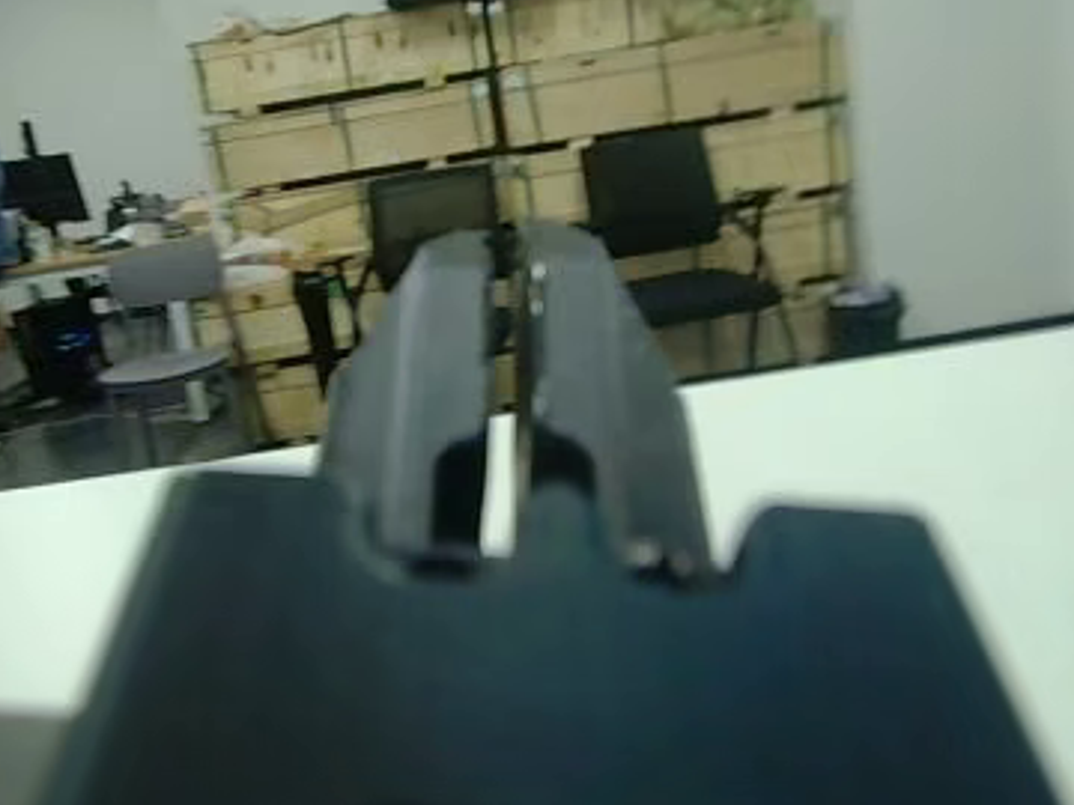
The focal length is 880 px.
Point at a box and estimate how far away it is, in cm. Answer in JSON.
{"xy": [753, 70], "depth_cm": 291.1}
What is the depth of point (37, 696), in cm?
42.1
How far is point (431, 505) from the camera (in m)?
0.07
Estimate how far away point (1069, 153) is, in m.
2.72
